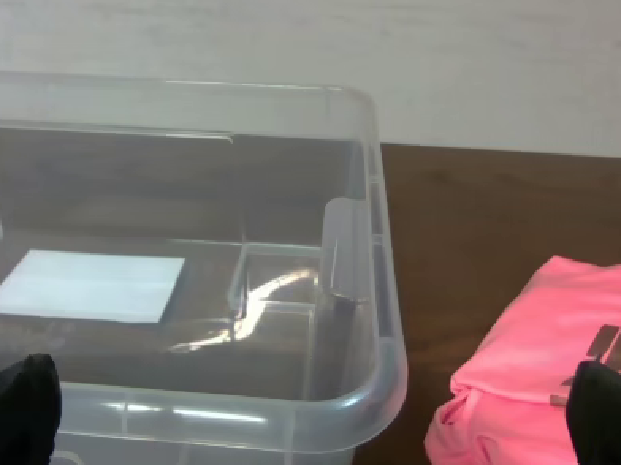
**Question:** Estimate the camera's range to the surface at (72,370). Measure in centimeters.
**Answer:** 30.6

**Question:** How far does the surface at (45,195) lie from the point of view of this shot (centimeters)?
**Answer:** 39.8

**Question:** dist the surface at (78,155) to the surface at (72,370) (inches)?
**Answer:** 6.2

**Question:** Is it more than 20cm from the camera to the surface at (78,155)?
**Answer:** Yes.

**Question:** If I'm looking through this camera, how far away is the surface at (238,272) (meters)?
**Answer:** 0.390

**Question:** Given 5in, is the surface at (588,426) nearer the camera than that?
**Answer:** Yes.

